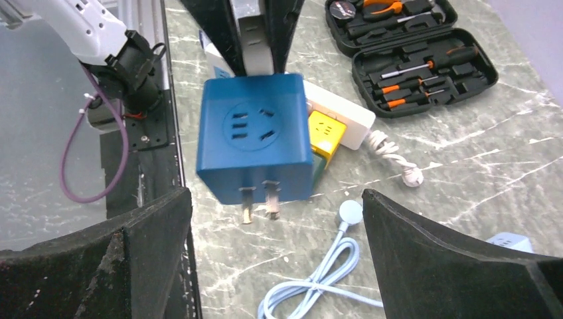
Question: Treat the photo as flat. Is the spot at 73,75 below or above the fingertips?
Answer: Above.

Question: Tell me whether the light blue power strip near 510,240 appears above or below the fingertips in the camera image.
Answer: Below.

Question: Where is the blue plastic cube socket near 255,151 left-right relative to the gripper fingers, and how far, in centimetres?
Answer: Left: 1.0 cm.

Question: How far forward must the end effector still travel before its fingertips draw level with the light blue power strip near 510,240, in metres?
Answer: 0.095 m.

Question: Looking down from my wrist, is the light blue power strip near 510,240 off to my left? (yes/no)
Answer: No.

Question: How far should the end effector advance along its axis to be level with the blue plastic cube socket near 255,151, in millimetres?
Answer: 14 mm.

